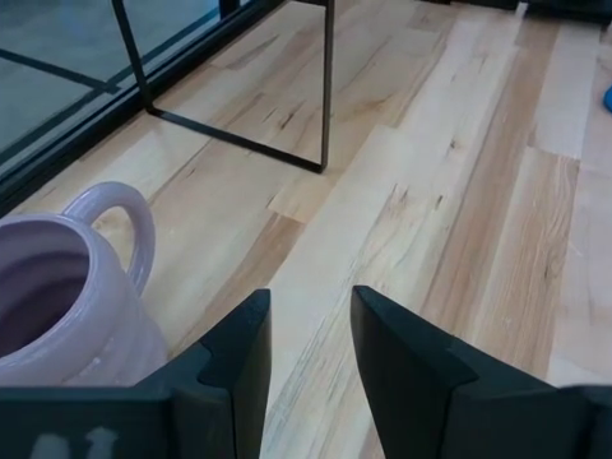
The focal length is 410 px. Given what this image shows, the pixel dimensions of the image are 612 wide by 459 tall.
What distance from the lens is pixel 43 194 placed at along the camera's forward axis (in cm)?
33.9

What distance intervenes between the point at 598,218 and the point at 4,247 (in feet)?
1.299

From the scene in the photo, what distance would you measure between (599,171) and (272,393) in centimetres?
33.2

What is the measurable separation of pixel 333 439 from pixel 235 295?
0.109 m

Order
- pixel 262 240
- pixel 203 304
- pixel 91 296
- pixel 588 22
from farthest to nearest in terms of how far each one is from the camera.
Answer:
pixel 588 22, pixel 262 240, pixel 203 304, pixel 91 296

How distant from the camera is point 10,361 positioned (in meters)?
0.134

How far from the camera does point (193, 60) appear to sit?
476mm

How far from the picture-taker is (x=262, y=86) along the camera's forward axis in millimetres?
453

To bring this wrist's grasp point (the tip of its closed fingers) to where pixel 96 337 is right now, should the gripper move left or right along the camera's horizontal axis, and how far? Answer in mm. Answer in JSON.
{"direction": "left", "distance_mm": 84}

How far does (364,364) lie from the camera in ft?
0.315

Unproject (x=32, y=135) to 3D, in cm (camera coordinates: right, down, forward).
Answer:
(-122.8, -42.2, 175.1)

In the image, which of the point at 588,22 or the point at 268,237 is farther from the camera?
the point at 588,22

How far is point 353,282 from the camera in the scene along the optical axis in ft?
0.952

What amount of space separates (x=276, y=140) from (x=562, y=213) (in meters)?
0.245

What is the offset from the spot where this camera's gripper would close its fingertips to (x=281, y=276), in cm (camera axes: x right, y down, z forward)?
(-1.9, 1.3, 18.2)

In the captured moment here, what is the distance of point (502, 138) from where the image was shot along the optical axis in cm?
40.0

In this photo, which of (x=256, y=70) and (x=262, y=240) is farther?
(x=256, y=70)

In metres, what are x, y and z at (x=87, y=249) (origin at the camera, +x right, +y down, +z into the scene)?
(-0.097, 0.009, 0.175)

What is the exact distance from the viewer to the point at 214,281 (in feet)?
0.942

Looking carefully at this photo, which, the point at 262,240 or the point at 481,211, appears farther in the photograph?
the point at 481,211

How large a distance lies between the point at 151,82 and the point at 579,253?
41.6cm

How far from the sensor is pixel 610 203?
347 millimetres

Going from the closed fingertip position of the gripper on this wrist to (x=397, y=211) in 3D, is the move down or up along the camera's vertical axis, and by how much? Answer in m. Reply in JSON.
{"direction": "up", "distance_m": 0.035}

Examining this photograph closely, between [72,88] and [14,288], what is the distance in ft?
7.312

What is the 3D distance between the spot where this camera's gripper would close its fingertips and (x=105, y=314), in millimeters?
98

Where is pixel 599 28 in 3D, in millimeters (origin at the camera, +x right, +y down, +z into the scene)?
(364, -250, 546)

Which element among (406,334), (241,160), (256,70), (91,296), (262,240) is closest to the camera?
(406,334)
